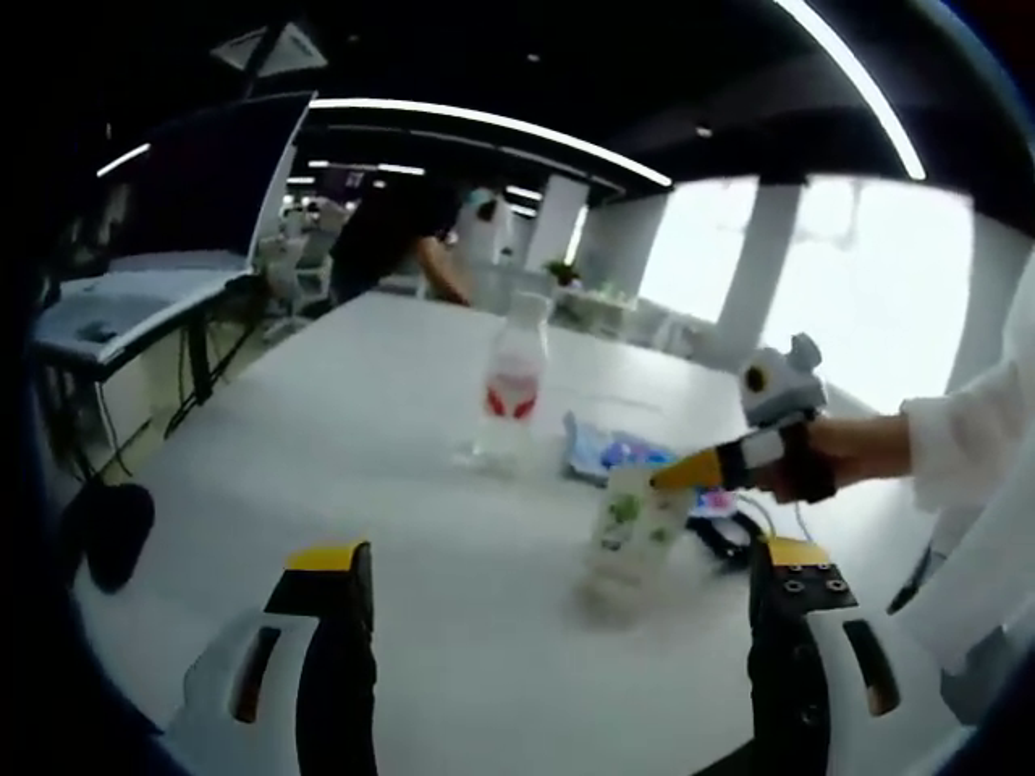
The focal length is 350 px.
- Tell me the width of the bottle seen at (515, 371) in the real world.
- 4.9 cm.
